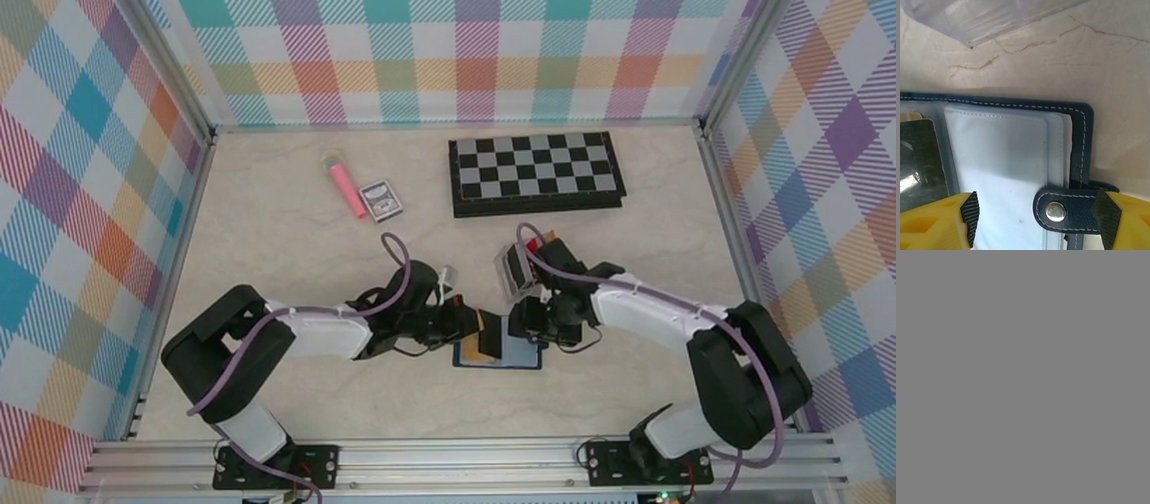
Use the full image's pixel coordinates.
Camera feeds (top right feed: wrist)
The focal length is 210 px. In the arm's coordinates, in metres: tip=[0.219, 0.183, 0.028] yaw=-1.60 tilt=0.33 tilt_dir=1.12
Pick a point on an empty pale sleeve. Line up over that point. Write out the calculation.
Empty pale sleeve: at (1006, 156)
Spot straight below the gripper: (1041, 193)
Gap right in the picture ≈ -0.018 m
Gap up in the picture ≈ 0.015 m
Picture right, in the arm's axes = (cos(yaw), sin(yaw)) = (cos(-1.60), sin(-1.60)) = (-0.029, -1.000)
Picture up, in the arm's axes = (-sin(yaw), cos(yaw)) = (1.000, -0.029)
Move = gap right × picture right + gap up × picture up = -0.018 × (-0.029, -1.000) + 0.015 × (1.000, -0.029) = (0.016, 0.018) m
New position = tip + move = (0.219, 0.183) + (0.016, 0.018) = (0.235, 0.201) m
Length of the move = √(0.016² + 0.018²) = 0.024 m
Lined up before moving (within 0.02 m)? 0.024 ≥ 0.02, so no
